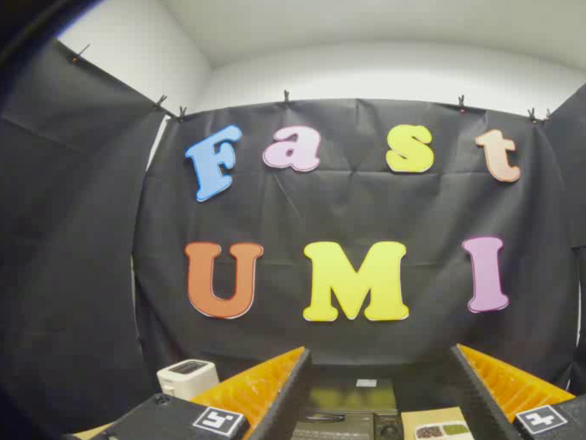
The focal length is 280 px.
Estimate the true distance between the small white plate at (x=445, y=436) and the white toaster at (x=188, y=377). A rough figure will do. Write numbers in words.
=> Seven hundred forty-five millimetres.
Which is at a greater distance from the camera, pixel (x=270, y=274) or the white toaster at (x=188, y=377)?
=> Pixel (x=270, y=274).
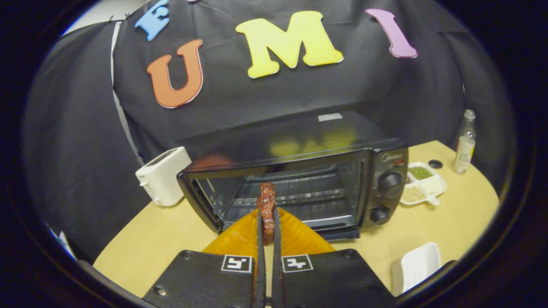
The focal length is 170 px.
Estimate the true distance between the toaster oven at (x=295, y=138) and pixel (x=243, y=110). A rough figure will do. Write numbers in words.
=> Three hundred eighty-two millimetres.
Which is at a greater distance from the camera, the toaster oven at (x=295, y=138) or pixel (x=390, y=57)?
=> Pixel (x=390, y=57).
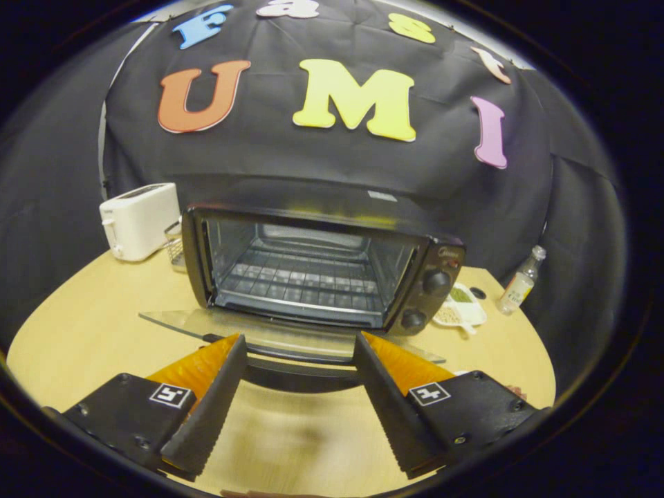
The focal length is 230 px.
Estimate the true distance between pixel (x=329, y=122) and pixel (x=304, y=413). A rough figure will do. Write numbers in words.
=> Seven hundred five millimetres.
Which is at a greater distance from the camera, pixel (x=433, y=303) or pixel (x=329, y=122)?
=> Pixel (x=329, y=122).
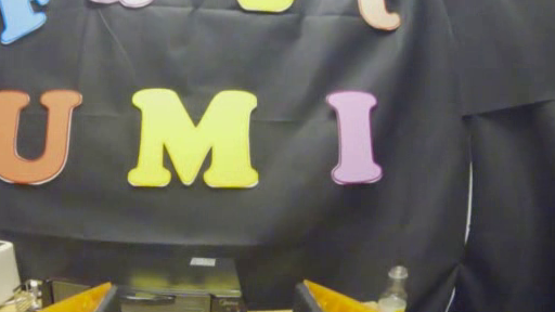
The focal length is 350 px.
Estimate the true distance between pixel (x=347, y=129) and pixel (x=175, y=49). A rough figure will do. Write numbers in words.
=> Five hundred seventy-one millimetres.
